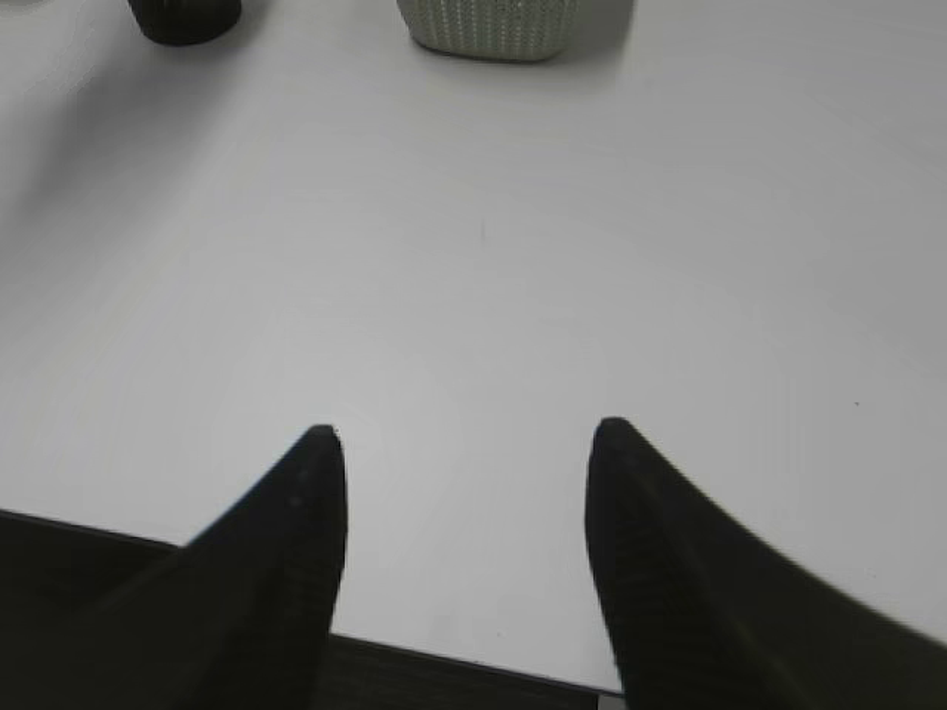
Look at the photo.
Does the hand's line of travel pass the basket at column 514, row 30 at a distance of 3 centimeters or less? Write 1 for yes and 0 for no.
Answer:
0
What's the depth of the basket at column 514, row 30 in this frame, in centimetres? Just the number.
Answer:
48.6
